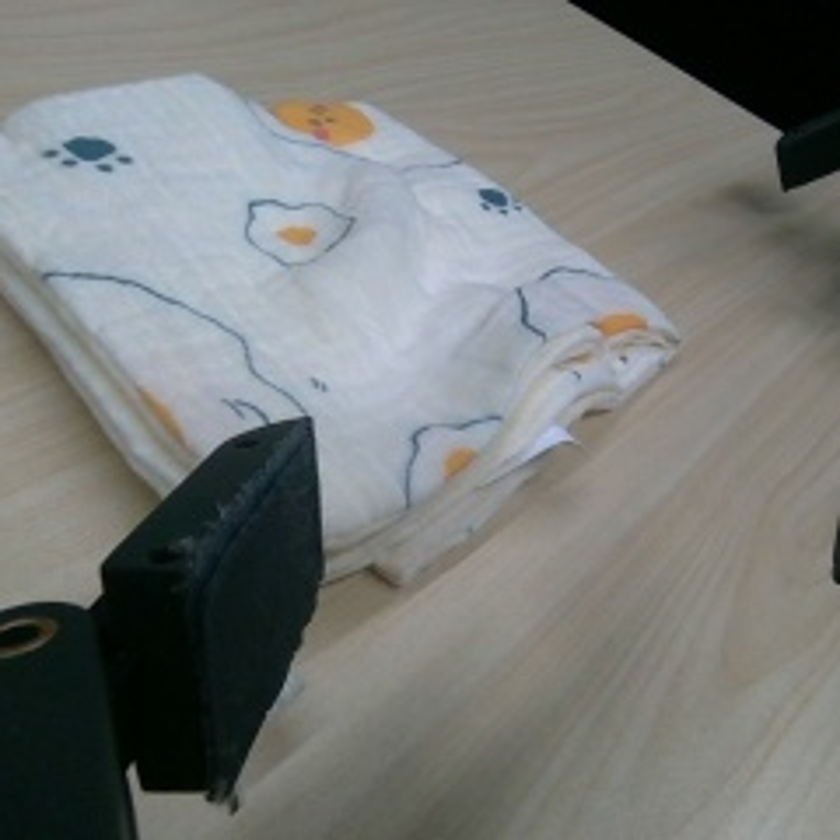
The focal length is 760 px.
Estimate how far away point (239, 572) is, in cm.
7.3
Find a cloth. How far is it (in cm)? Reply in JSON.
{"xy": [299, 299], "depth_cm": 17.1}
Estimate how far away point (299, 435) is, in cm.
9.2
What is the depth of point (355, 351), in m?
0.17
